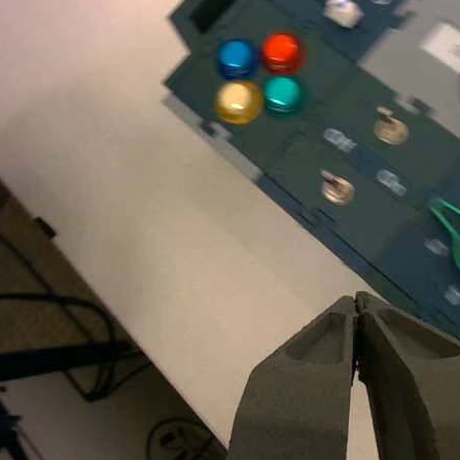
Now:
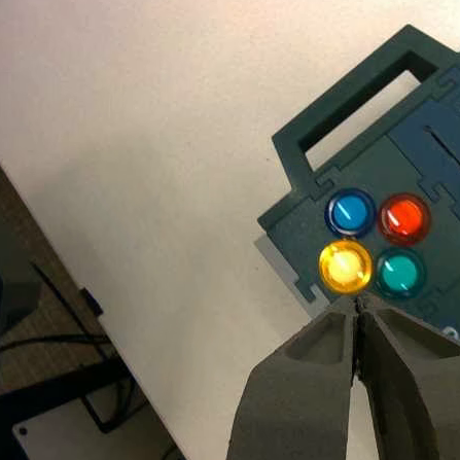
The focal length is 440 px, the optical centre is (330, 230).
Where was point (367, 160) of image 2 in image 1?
[247, 16]
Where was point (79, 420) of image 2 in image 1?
[63, 391]
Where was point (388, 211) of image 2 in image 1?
[267, 50]
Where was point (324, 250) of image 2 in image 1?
[219, 93]
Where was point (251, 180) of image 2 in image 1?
hidden
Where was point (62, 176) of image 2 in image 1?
[12, 127]
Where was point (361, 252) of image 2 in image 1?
[250, 87]
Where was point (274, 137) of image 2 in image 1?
[171, 17]
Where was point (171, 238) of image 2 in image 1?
[111, 157]
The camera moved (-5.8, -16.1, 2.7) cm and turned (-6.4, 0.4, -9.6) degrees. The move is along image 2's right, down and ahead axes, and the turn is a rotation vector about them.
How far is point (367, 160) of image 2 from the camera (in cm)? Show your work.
Match in image 1: (247, 16)
Lens distortion: small
Without the rotation = (247, 16) rotated by (6.4, -0.4, 9.6) degrees = (282, -61)
Parallax in y = -61 - 160 = -221 px
Pixels from centre = -61 - 230 = -291 px
Depth = (focal length × move down - pixels from centre × move ahead) / parallax = (440 × (-16.1) - (-291) × 2.7) / (-221) = (-7084 - (-785.7)) / (-221) = -6298.3 / (-221) = 28.5 cm
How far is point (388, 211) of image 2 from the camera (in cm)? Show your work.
Match in image 1: (267, 50)
Lens distortion: small
Without the rotation = (267, 50) rotated by (6.4, -0.4, 9.6) degrees = (297, -19)
Parallax in y = -19 - 211 = -230 px
Pixels from centre = -19 - 230 = -249 px
Depth = (focal length × move down - pixels from centre × move ahead) / parallax = (440 × (-16.1) - (-249) × 2.7) / (-230) = (-7084 - (-672.3)) / (-230) = -6411.7 / (-230) = 27.9 cm
